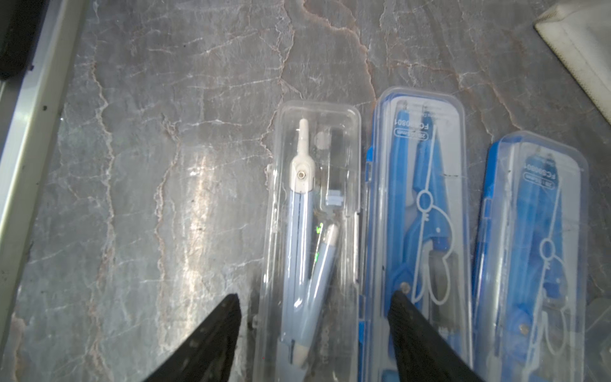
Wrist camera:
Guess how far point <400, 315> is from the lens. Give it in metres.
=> 0.083 m
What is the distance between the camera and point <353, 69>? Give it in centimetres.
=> 13.6 cm
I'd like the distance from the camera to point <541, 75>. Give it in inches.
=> 5.8 in
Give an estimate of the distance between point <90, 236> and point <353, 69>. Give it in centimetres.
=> 16.8 cm
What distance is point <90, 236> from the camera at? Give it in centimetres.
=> 10.8 cm
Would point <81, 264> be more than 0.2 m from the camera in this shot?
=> no
